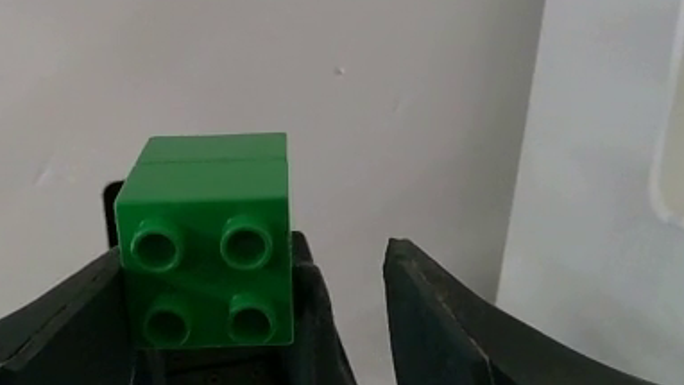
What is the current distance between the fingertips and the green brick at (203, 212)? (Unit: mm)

29

